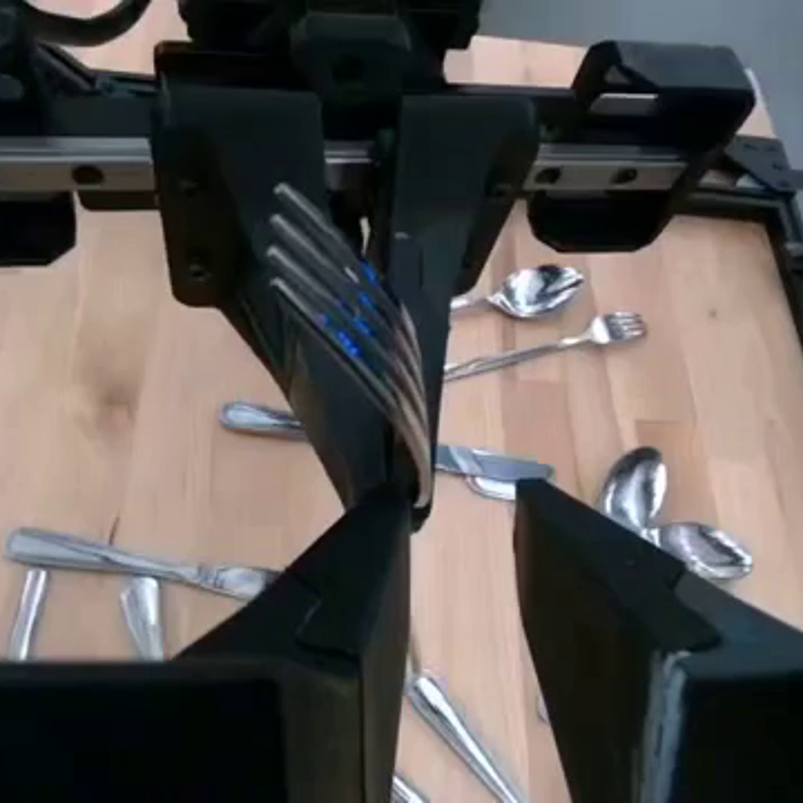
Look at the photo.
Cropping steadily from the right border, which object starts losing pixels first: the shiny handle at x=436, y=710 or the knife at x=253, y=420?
the shiny handle
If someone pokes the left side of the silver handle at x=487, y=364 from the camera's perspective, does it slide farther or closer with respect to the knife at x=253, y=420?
farther
